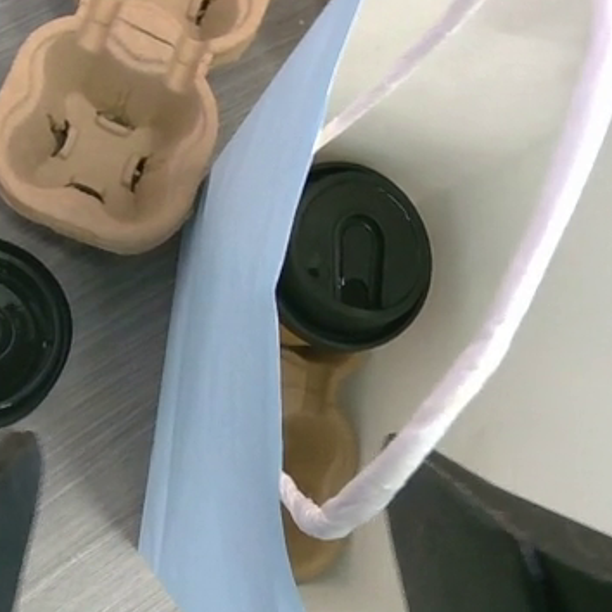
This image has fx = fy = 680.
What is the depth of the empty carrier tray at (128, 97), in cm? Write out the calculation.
Real size ~ 9.6 cm
Opposite edges: (30, 36), (216, 105)
Size in the image = sqrt((216 - 30)**2 + (105 - 36)**2) = 198 px
Distance from the camera = focal length * real size / size in the image = 680 * 9.6 / 198 = 33.0 cm
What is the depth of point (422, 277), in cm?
31.0
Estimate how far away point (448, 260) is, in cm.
32.3
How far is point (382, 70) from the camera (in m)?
0.230
